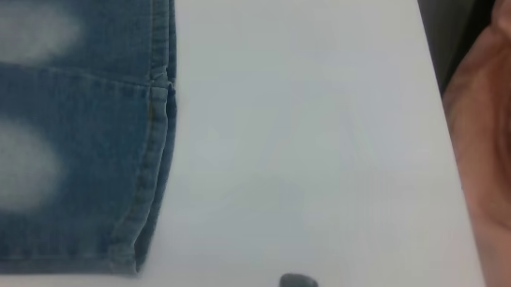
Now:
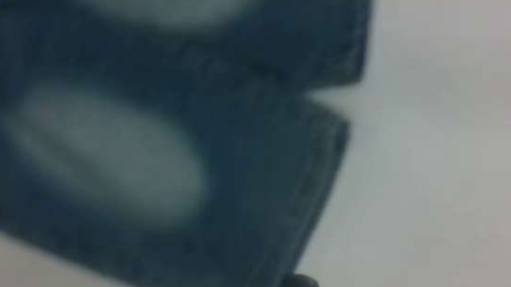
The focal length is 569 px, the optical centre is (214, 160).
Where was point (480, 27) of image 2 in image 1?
[252, 48]
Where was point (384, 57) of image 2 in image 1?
[184, 73]
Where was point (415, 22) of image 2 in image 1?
[204, 48]
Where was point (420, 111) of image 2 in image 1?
[217, 105]
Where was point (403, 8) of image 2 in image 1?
[194, 40]
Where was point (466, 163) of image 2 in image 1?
[258, 136]
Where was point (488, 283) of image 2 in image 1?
[290, 219]
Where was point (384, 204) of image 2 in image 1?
[199, 174]
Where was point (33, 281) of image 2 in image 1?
out of view
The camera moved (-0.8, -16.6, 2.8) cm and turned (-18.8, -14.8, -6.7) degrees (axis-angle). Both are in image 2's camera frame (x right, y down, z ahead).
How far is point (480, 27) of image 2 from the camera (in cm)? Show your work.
In image 1: (252, 48)
Lens distortion: small
With the camera's turn undone = (252, 48) rotated by (18.8, 14.8, 6.7) degrees = (451, -166)
Shift in y = -166 - 27 = -193 px
Pixels from centre = -166 - 160 = -326 px
Depth = (focal length * move down - pixels from centre * move ahead) / shift = (569 * (-16.6) - (-326) * 2.8) / (-193) = (-9445.4 - (-912.8)) / (-193) = -8532.6 / (-193) = 44.2 cm
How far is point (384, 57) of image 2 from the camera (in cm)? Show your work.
In image 1: (184, 73)
Lens distortion: small
With the camera's turn undone = (184, 73) rotated by (18.8, 14.8, 6.7) degrees = (363, -136)
Shift in y = -136 - 57 = -193 px
Pixels from centre = -136 - 160 = -296 px
Depth = (focal length * move down - pixels from centre * move ahead) / shift = (569 * (-16.6) - (-296) * 2.8) / (-193) = (-9445.4 - (-828.8)) / (-193) = -8616.6 / (-193) = 44.6 cm
